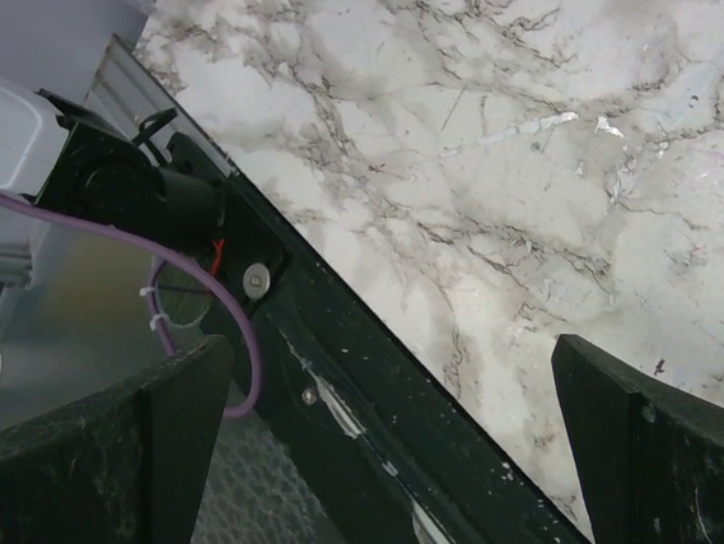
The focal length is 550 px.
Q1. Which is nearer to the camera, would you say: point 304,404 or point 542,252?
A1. Point 542,252

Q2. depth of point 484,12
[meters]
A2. 0.342 meters

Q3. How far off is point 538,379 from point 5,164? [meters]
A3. 0.330 meters

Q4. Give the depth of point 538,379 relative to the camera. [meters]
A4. 0.297 meters

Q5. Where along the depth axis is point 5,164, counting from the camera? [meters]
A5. 0.339 meters

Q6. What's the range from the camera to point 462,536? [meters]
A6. 0.315 meters

